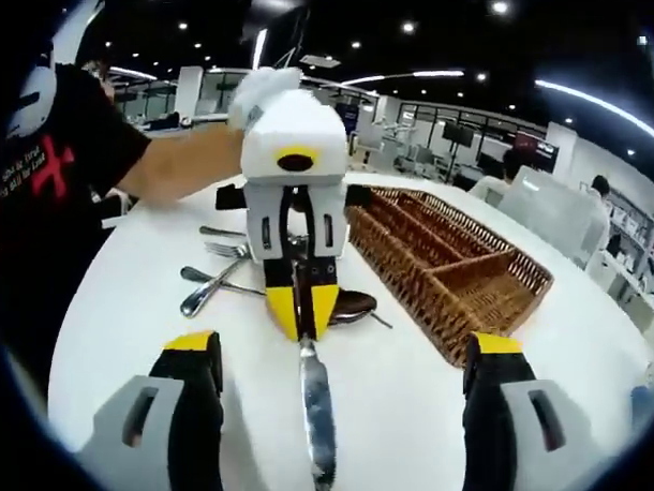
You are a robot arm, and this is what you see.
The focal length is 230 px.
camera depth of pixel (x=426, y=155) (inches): 181.4
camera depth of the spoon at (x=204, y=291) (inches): 7.5
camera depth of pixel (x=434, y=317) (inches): 7.2
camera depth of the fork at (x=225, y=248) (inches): 10.1
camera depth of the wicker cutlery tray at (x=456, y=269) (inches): 8.8
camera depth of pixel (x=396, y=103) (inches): 200.3
